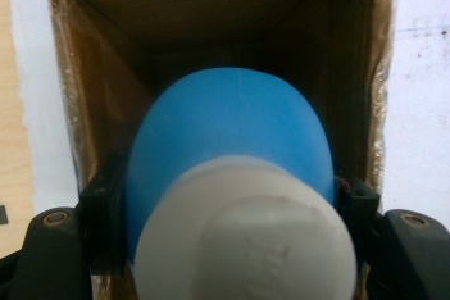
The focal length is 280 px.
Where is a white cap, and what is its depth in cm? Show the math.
Pixel: (244, 239)
Opposite edges: (144, 228), (345, 228)
Span in the image = 345 - 144 = 201 px
Physical span ~ 4.0 cm
Depth = focal length * physical span / span in the image = 280 * 4.0 / 201 = 5.6 cm
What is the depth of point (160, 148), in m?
0.07
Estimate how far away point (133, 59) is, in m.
0.17
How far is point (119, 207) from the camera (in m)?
0.08
